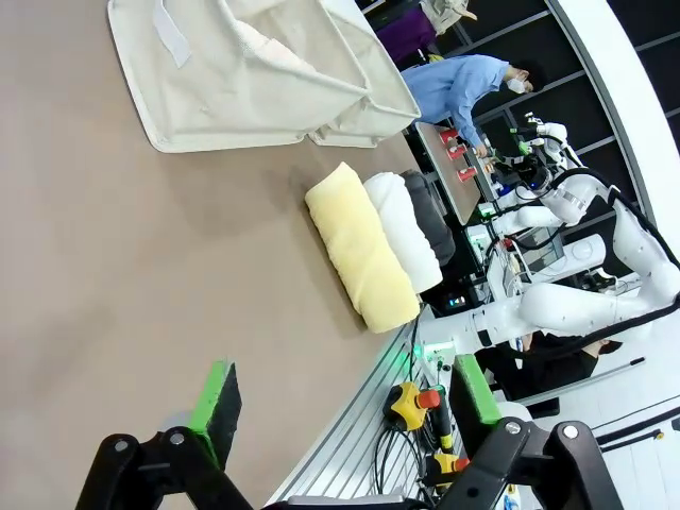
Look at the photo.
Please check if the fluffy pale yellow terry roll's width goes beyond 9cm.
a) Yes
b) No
b) No
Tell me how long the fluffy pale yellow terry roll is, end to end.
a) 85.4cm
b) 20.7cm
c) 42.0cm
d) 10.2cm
b) 20.7cm
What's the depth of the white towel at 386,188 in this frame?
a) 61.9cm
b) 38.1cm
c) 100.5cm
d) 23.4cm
a) 61.9cm
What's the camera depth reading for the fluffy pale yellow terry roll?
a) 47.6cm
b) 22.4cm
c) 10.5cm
a) 47.6cm
